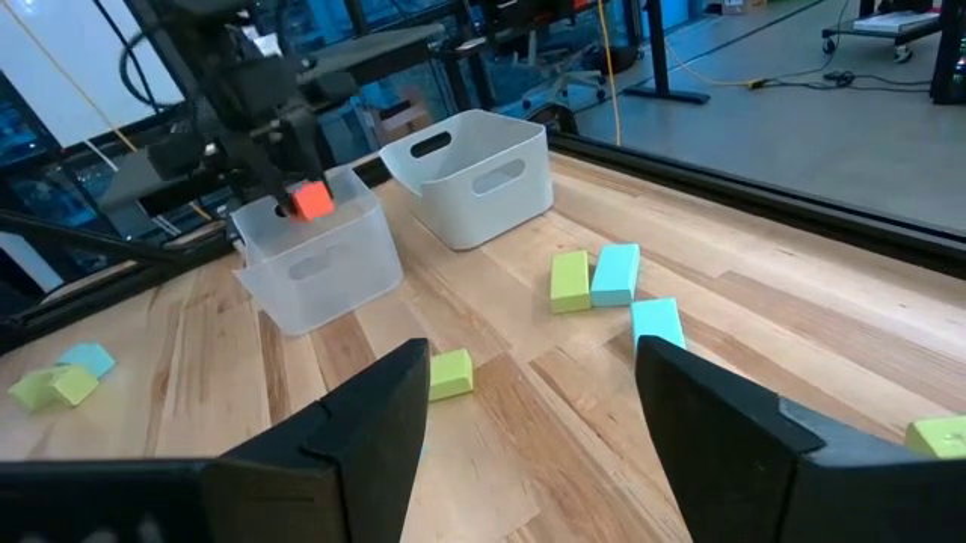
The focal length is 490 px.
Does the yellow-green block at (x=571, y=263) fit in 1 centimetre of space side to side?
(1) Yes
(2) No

2

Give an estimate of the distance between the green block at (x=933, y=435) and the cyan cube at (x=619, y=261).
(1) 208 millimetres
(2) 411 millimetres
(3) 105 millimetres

1

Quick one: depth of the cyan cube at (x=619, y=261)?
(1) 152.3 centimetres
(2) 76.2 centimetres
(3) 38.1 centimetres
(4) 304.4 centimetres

3

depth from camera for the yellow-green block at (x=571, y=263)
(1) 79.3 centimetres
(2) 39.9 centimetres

2

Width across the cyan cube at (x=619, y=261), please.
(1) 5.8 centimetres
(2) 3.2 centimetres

2

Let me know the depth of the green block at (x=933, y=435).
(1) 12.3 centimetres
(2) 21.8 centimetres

2

